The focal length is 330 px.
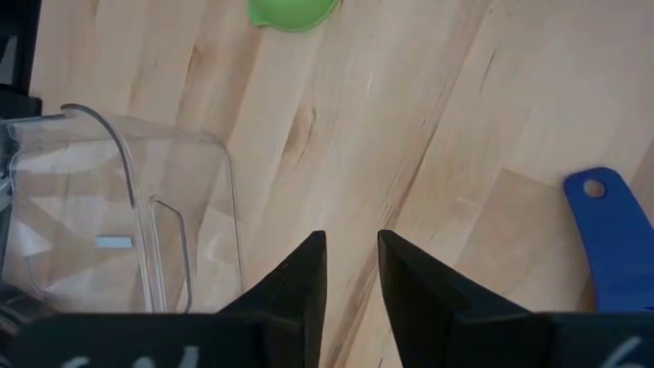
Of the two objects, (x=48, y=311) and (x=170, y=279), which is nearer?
(x=170, y=279)

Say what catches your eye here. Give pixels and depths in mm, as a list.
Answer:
- blue handle (613,235): 184 mm

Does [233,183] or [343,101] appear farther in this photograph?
[233,183]

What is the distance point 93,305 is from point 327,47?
12.30 inches

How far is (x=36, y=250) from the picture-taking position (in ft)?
1.043

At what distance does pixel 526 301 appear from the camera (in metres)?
0.215

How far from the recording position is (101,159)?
0.282 m

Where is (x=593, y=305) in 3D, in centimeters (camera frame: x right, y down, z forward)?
(16.9, 7.5, 20.6)

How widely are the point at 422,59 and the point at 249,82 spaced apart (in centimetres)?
12.0

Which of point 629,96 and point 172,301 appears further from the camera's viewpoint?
point 172,301

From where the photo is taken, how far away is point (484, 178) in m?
0.211

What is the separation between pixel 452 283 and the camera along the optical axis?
69mm

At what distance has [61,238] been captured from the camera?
30.7 centimetres

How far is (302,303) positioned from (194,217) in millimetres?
229

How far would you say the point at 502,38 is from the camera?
0.646ft

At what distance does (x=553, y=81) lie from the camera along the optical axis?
7.62 inches

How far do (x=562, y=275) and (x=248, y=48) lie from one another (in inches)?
10.12

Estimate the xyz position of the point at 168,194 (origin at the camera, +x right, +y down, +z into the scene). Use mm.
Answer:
(-126, 8, 270)
